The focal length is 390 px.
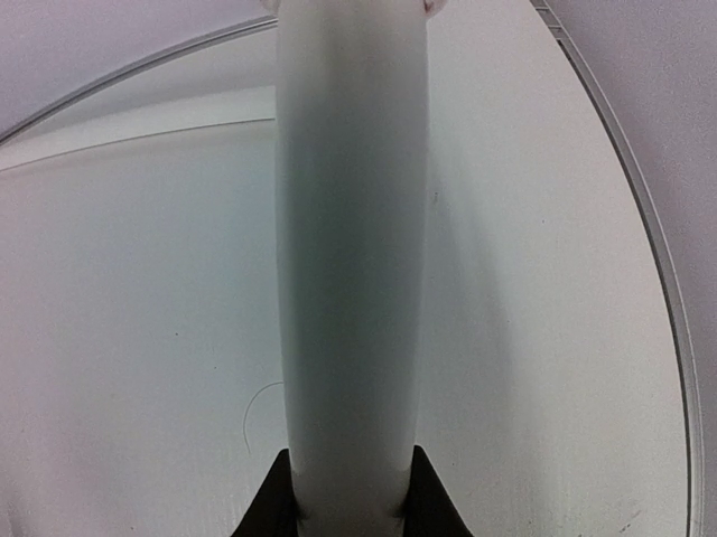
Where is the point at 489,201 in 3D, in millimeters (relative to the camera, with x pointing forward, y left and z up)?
(222, -84, 41)

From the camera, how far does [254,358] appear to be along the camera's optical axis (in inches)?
8.49

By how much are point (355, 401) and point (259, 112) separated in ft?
0.846

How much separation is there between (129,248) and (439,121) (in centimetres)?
23.8

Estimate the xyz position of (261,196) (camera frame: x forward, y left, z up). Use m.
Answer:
(0.246, 0.058, 0.048)

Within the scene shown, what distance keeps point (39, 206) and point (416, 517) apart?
39.7cm

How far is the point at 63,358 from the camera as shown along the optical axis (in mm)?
235

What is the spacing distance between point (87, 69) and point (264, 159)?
28.5cm

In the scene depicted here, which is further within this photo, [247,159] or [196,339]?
[247,159]

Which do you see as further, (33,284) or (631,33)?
(33,284)

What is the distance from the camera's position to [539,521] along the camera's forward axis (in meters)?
0.165

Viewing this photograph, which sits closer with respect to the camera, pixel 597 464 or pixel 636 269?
pixel 597 464

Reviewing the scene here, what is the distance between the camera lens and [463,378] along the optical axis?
19.6 centimetres

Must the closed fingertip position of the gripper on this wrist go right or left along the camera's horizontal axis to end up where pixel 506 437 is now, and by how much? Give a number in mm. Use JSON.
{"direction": "right", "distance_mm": 82}

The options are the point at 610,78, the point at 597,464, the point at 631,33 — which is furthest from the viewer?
the point at 610,78

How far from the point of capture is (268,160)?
25.4cm

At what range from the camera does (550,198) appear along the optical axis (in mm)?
217

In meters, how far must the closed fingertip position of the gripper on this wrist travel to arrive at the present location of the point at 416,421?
0.104

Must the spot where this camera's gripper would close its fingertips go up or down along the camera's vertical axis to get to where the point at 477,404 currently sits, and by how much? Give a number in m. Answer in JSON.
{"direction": "down", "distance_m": 0.021}

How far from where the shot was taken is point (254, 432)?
0.203 m

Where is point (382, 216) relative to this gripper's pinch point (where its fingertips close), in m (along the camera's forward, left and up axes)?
(-0.036, -0.003, 0.059)

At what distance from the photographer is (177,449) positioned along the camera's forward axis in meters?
0.205

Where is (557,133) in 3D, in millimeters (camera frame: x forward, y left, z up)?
(229, -142, 94)

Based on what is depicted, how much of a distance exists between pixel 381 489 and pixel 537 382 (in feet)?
0.509

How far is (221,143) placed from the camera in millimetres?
265

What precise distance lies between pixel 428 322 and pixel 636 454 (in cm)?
15.5

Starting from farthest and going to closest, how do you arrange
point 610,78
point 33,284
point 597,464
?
point 33,284, point 610,78, point 597,464
